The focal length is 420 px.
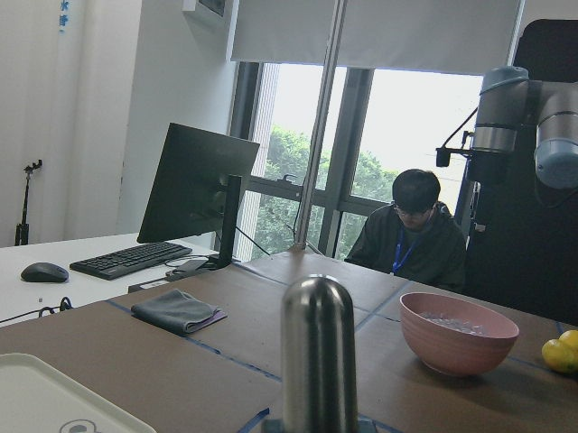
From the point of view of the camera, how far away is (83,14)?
2.292 m

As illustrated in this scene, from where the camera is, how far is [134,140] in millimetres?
2338

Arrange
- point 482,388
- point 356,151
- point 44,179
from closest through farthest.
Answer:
point 482,388 < point 44,179 < point 356,151

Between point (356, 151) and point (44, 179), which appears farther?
point (356, 151)

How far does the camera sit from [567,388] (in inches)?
28.60

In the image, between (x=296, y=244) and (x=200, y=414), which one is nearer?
(x=200, y=414)

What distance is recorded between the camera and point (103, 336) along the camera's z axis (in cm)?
64.0

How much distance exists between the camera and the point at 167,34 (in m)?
2.396

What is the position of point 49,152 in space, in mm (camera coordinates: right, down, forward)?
(-1370, -377, 2391)

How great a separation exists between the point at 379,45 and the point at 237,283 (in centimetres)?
205.8

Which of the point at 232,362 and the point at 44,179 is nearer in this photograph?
the point at 232,362

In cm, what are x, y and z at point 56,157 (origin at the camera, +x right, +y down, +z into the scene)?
(-134.3, -35.5, 241.8)

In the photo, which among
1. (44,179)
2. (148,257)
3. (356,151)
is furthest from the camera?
(356,151)

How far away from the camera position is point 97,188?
2.391 m

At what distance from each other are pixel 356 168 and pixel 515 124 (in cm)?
209.7

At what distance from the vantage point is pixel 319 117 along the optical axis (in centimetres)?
138.4

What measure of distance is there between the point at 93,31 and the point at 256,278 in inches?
77.94

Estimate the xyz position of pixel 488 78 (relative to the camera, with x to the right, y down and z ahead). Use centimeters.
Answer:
(37.4, -26.6, 78.9)

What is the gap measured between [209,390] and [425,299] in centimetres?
47.1

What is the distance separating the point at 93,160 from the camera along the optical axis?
7.841ft

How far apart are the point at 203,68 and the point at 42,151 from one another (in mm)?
1096

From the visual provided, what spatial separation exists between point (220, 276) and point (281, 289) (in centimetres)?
15.2

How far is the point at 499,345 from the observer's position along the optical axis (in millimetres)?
648
